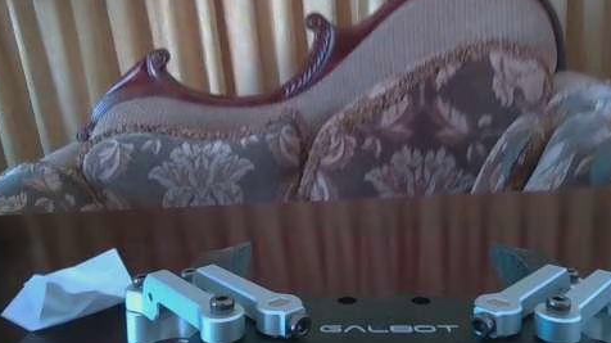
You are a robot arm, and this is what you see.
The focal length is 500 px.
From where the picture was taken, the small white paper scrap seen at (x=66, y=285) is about 38.2 centimeters away.
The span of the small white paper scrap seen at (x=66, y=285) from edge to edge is 3.9 centimeters.
